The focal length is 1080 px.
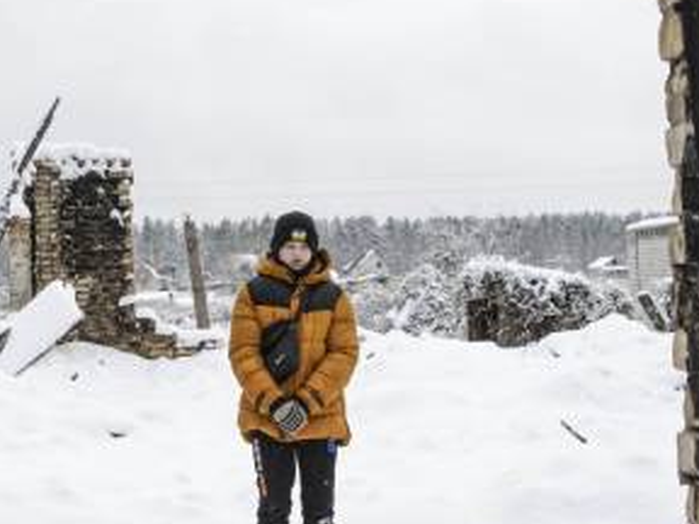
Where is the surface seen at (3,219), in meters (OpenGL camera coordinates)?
(-3.57, 0.44, -10.78)

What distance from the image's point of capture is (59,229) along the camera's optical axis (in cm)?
1215

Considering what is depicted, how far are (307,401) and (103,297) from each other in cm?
843

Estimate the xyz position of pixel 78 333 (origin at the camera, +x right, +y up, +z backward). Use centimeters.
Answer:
(-308, -82, -1200)

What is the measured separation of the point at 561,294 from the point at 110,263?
545cm

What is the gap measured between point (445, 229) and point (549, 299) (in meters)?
36.5

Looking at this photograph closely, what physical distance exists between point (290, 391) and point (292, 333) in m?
0.23

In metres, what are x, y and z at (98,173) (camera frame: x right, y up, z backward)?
(-2.94, 1.03, -12.31)

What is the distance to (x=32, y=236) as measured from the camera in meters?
12.3

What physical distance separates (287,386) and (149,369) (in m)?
7.70

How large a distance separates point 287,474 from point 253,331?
569 mm

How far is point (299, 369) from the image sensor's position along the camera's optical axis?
4.24 metres

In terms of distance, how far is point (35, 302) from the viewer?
11.3m

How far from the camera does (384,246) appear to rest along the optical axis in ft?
197

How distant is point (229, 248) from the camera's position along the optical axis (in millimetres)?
54279

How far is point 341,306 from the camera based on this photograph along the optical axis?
4342 mm

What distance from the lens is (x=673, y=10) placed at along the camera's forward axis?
2.23 meters

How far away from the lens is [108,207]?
12.3 m
